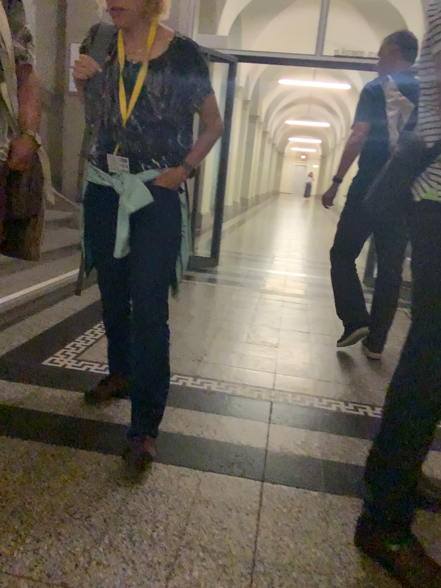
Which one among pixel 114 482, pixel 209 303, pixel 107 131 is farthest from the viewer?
pixel 209 303

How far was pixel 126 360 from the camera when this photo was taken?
81.4 inches

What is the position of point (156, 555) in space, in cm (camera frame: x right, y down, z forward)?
(-16, 69, 125)

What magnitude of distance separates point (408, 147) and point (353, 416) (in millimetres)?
1259

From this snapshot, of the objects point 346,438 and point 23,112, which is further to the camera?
point 346,438

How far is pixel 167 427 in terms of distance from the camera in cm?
188

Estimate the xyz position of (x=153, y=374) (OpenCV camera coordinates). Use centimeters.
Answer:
(-23, 31, 173)

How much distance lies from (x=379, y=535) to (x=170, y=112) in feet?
4.72

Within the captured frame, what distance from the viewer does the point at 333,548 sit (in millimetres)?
1338

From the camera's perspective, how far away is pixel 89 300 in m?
3.36

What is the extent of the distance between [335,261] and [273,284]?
1.67 m

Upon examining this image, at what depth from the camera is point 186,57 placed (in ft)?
5.25

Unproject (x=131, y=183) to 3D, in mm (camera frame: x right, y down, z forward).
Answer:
(-292, -341, 1604)

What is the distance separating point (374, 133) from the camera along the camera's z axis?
2564mm

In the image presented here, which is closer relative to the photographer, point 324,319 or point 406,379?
point 406,379

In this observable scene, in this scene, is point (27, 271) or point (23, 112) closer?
point (23, 112)

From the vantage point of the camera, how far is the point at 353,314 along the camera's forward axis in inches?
111

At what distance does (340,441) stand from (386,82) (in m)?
1.73

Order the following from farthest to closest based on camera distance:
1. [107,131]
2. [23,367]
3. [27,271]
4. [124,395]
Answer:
[27,271] > [23,367] > [124,395] > [107,131]

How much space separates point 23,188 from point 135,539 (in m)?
1.13

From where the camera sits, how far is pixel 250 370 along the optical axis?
2541 millimetres

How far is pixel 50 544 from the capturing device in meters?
1.25

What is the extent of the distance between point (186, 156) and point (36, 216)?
57 cm
